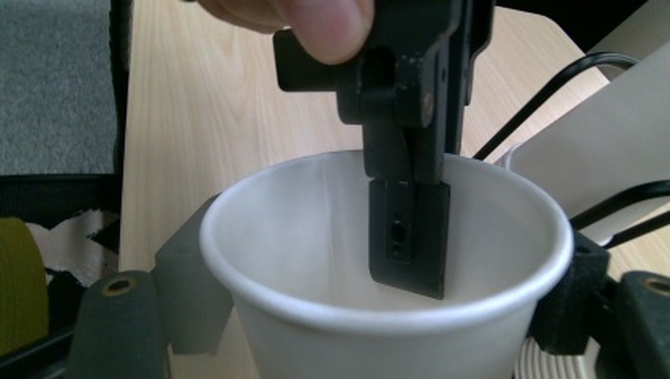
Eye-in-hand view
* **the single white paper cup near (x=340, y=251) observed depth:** 9.9 cm
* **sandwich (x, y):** Not in frame
